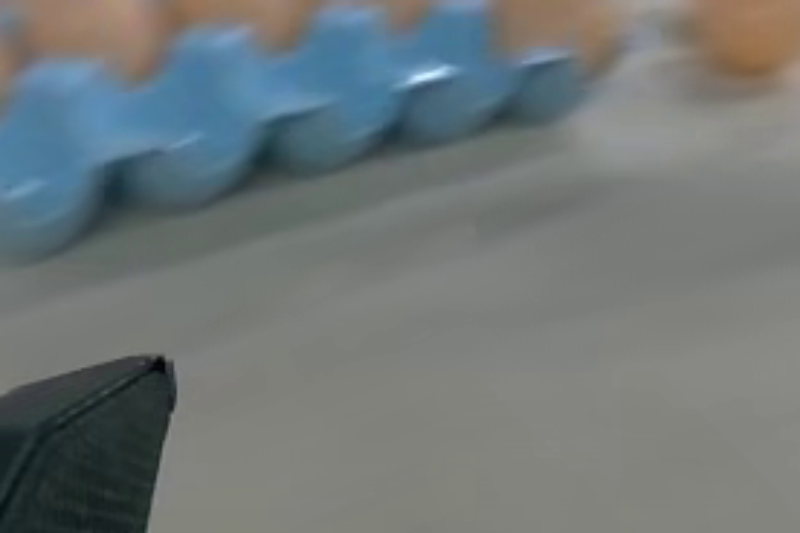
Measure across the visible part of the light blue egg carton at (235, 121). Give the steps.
Real span ≈ 4.1 cm
Edge pixels: (211, 29), (249, 174)
Span in the image = √((249 − 211)² + (174 − 29)²) = 150 px
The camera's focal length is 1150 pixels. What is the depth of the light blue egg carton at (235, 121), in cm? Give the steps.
Distance = focal length × real span / span in the image = 1150 × 4.1 / 150 = 31.4 cm
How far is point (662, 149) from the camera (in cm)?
39.3
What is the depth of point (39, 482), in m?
0.073
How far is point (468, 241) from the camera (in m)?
0.331
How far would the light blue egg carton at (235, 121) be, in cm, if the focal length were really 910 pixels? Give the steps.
Distance = focal length × real span / span in the image = 910 × 4.1 / 150 = 24.9 cm
